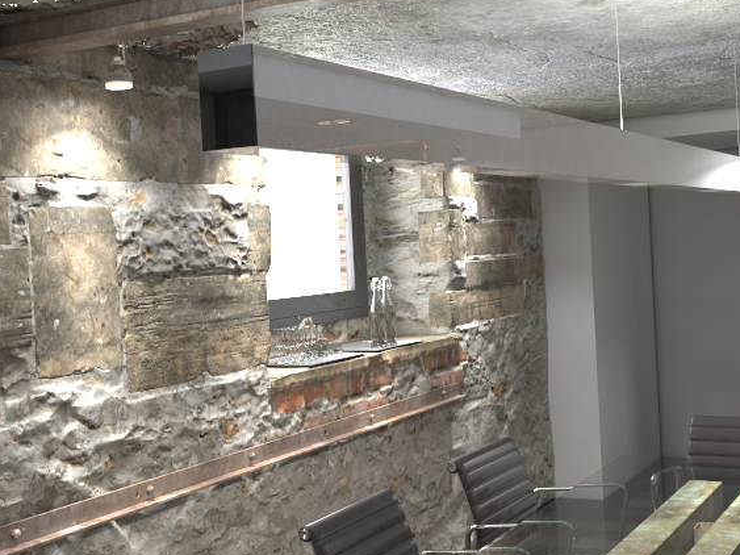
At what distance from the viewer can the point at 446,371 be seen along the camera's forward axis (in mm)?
5498

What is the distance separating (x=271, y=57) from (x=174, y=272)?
2.41 metres

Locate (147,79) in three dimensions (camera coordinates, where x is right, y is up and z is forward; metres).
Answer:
(-0.69, 0.61, 3.56)

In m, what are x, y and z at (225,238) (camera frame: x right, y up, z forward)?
(-0.49, 0.13, 3.90)

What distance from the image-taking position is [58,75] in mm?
3201

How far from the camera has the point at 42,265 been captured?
312 cm

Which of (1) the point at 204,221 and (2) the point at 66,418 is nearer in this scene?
(2) the point at 66,418

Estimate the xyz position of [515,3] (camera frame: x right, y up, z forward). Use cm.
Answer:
(39, 74, 319)

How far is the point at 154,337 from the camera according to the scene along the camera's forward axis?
355 centimetres

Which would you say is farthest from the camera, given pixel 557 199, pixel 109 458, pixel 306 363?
pixel 557 199

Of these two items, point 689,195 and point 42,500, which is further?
point 689,195

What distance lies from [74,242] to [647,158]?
156 centimetres

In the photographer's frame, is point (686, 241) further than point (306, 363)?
Yes

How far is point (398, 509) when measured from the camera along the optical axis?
3.23 meters

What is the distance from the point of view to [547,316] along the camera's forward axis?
681cm

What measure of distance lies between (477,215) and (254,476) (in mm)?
2326

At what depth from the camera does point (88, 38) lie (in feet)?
9.33

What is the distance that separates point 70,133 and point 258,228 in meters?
0.97

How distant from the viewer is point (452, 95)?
176cm

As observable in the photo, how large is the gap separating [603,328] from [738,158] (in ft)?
10.1

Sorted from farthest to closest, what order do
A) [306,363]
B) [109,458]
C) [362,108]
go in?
[306,363] → [109,458] → [362,108]

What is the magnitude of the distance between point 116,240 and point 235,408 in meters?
0.82

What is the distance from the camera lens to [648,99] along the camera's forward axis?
5.71 metres
